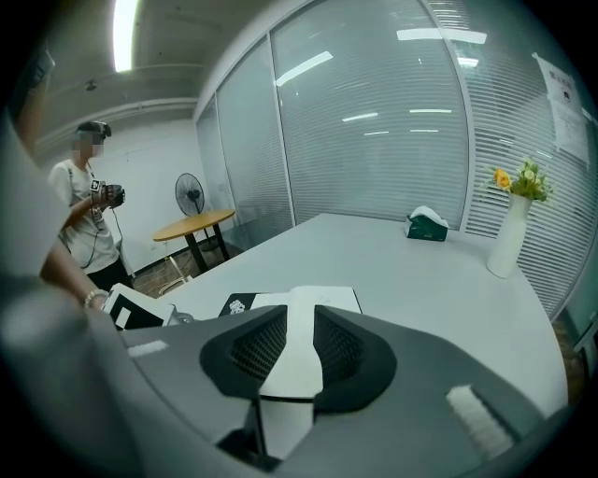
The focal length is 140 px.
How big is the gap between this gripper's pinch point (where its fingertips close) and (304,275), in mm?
275

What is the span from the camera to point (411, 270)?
318 mm

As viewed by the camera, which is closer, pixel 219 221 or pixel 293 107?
pixel 293 107

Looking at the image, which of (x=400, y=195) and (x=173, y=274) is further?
(x=173, y=274)

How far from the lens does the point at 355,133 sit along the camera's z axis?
609mm

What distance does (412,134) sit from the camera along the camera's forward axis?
45.1 centimetres

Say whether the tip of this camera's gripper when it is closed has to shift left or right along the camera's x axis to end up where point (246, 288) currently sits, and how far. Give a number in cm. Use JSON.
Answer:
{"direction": "left", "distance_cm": 14.0}

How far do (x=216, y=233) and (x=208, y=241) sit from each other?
1.508 metres

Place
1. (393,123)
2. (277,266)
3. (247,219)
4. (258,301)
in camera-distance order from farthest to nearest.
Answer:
(247,219), (393,123), (277,266), (258,301)

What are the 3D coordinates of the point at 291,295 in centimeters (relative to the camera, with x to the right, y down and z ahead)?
(-2.2, 13.7, 31.1)

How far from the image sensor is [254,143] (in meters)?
1.090

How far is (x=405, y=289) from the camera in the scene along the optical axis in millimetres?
267

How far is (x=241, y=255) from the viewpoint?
522 mm

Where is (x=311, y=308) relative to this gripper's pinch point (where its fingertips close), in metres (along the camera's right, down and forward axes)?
(0.029, 0.096, 0.165)

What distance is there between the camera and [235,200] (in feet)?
5.611

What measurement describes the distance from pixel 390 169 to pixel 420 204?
0.226 metres

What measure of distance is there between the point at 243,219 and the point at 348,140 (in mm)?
1533

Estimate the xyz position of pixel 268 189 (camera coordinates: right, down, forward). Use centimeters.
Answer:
(-28.6, -42.3, 120.5)

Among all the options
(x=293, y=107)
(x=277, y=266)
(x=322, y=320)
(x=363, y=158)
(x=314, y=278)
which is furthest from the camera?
(x=293, y=107)

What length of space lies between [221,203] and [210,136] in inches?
40.29

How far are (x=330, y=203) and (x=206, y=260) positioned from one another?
2.350 m

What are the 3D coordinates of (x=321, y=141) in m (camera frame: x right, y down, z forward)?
(0.125, -0.566, 0.743)

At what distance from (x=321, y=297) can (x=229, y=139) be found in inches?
71.30

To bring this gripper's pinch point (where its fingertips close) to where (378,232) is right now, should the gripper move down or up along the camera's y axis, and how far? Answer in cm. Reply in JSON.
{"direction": "up", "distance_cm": 6.8}

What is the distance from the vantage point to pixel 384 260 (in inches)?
14.86

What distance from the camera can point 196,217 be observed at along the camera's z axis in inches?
63.97

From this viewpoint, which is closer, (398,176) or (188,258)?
(398,176)
